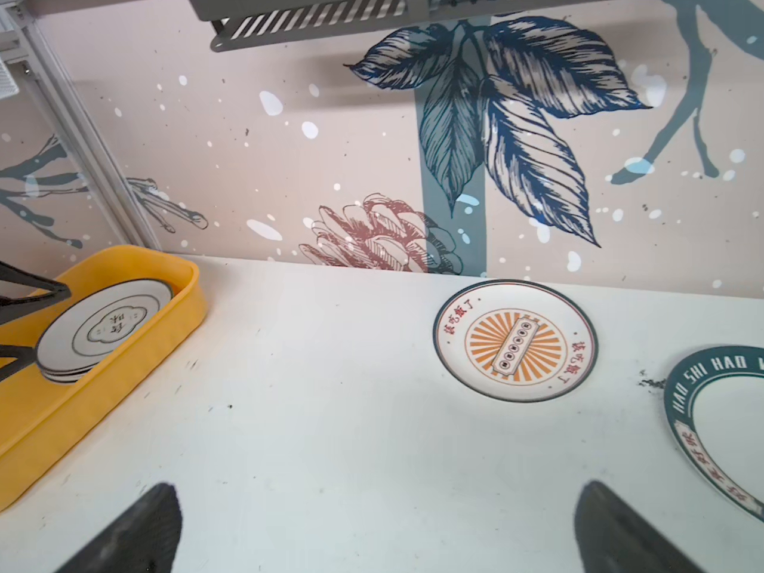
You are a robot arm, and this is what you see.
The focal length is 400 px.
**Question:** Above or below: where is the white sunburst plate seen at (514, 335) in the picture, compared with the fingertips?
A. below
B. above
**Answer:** B

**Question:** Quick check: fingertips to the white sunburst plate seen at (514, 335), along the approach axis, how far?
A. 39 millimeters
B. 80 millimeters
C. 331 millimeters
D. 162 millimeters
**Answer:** C

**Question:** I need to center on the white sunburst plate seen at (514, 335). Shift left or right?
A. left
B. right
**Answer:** B

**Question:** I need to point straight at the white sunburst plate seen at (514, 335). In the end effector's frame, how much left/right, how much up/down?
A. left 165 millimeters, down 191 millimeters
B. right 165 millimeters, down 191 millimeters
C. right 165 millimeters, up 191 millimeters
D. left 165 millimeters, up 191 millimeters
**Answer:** B

